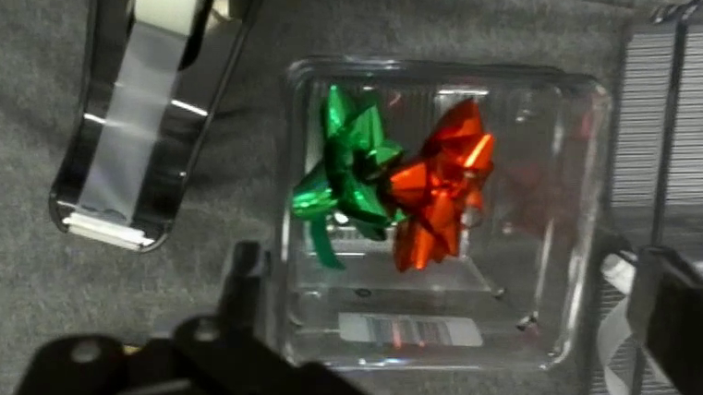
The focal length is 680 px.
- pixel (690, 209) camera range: 13.2 inches
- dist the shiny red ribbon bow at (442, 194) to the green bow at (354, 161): 1.3 inches
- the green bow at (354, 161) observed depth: 9.1 inches
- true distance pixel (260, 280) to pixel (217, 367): 1.3 inches
